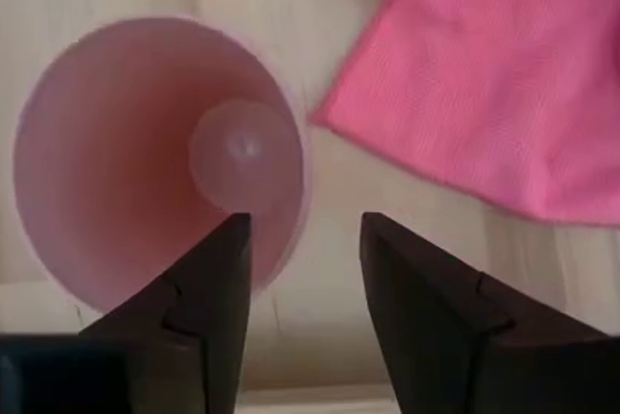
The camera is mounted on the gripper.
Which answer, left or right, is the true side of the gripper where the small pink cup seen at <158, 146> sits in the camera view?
left
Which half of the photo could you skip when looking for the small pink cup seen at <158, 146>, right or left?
right
